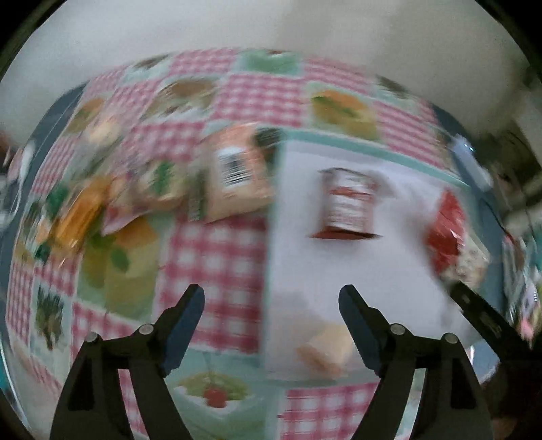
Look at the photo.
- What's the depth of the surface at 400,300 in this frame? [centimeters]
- ~17 centimeters
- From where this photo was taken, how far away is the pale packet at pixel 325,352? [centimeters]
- ~12 centimeters
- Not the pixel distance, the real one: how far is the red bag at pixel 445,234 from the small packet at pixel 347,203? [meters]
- ~0.11 meters
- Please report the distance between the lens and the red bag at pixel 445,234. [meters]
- ~0.16 meters
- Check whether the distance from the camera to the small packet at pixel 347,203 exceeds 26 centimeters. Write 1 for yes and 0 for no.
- 0
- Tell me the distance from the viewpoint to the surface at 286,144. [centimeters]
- ~21 centimeters
